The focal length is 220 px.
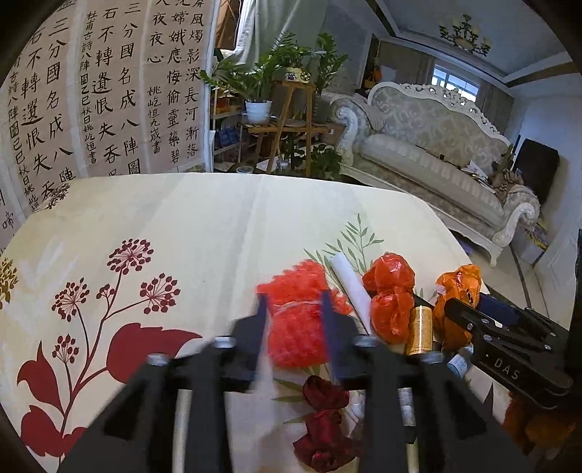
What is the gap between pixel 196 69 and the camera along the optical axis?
690 millimetres

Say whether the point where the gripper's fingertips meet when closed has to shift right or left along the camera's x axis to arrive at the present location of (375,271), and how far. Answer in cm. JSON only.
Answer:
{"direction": "right", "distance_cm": 6.9}

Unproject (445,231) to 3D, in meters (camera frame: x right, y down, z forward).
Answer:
(0.255, -0.022, 0.313)

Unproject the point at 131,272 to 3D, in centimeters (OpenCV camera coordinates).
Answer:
(-16.0, 2.7, 17.5)

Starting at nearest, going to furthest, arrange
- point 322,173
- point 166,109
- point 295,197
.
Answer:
point 295,197
point 166,109
point 322,173

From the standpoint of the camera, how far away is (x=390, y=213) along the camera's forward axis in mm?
324

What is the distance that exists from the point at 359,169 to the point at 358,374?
5.723 feet

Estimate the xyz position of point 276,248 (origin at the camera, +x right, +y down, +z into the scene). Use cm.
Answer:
(-1.8, 0.4, 23.3)

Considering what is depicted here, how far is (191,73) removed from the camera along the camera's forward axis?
68.3 centimetres

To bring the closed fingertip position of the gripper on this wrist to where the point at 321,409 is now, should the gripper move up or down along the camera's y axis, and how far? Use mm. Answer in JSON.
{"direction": "down", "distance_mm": 63}

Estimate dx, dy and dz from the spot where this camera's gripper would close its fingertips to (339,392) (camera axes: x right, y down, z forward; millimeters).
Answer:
(28, 56, -17)

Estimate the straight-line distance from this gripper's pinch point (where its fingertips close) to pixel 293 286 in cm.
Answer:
1.6

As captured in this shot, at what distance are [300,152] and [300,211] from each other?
129.1cm

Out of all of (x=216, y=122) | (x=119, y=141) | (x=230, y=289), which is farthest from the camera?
(x=216, y=122)

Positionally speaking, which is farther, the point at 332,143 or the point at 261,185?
the point at 332,143

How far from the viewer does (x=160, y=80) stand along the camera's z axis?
59.3 cm

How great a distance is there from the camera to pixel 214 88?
847 mm

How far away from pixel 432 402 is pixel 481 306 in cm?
18.4

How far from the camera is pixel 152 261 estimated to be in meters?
0.19

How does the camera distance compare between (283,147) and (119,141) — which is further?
(283,147)

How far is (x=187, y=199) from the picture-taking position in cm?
27.6

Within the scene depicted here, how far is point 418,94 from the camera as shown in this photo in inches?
62.49

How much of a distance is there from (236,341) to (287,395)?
0.08m

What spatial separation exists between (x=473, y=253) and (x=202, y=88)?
82.12 inches

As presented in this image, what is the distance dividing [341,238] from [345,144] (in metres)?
1.55

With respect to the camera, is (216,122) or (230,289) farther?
(216,122)

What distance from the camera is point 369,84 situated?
3618 millimetres
